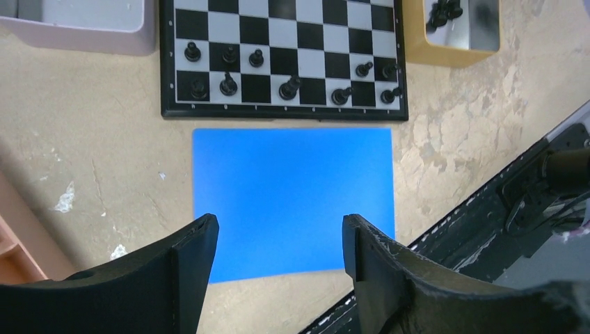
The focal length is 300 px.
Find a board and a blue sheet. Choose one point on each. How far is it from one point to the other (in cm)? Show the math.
Board: at (318, 37), depth: about 33.7 cm
Blue sheet: at (283, 179), depth: about 32.9 cm
Gap in the image plane: about 16.4 cm
Depth gap = 33.7 - 32.9 = 0.8 cm
Total distance = sqrt(gap in the image plane^2 + depth gap^2) = sqrt(16.4^2 + 0.8^2) = 16.4 cm
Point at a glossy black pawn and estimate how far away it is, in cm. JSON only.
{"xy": [289, 87], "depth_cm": 31.1}
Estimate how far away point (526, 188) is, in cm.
42.1
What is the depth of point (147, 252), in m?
0.093
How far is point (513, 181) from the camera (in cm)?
41.7
